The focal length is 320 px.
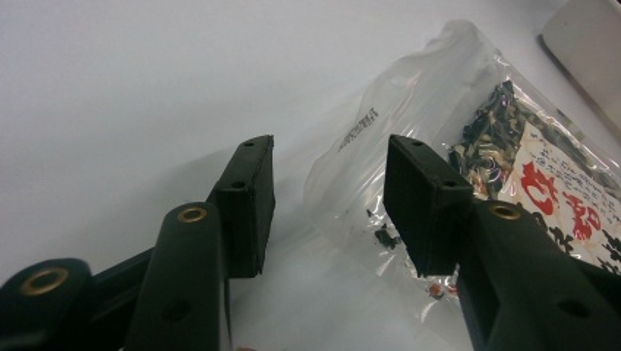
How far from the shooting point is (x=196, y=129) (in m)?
0.12

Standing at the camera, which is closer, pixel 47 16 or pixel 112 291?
pixel 112 291

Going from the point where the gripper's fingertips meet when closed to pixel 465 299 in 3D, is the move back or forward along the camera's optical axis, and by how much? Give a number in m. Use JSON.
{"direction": "back", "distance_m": 0.034}

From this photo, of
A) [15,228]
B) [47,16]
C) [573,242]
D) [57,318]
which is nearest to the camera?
[57,318]

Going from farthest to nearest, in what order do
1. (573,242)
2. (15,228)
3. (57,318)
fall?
(573,242) > (15,228) > (57,318)

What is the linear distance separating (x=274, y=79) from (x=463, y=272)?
0.353 ft

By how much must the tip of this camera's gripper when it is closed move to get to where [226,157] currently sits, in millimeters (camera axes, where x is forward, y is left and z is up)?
(10, 36, 2)

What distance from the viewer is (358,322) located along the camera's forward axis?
11.1 cm

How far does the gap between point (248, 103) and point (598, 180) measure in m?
0.21

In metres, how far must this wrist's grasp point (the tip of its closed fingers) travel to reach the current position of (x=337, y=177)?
0.02

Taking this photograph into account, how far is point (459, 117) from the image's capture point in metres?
0.16

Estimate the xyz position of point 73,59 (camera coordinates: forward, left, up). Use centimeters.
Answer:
(11.1, 8.3, 4.1)

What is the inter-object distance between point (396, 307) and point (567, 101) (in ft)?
0.77

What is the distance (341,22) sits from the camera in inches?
7.04

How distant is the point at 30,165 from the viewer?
93mm

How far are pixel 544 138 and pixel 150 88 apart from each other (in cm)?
21.0

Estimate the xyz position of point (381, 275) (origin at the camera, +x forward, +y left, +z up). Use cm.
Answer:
(12.1, -2.7, -3.8)

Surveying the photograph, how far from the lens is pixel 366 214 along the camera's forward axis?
11.8cm

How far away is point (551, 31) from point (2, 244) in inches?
13.56

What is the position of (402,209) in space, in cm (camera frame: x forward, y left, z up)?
(9.4, -2.7, -1.0)

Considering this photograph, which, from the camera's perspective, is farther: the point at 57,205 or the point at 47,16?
the point at 47,16

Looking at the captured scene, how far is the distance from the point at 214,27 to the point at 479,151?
0.452 feet

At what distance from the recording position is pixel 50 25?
0.11 metres

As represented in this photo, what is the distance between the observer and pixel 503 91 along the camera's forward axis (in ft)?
0.64

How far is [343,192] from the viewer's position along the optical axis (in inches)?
4.83

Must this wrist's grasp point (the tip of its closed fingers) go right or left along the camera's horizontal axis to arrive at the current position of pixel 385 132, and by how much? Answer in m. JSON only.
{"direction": "right", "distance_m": 0.029}
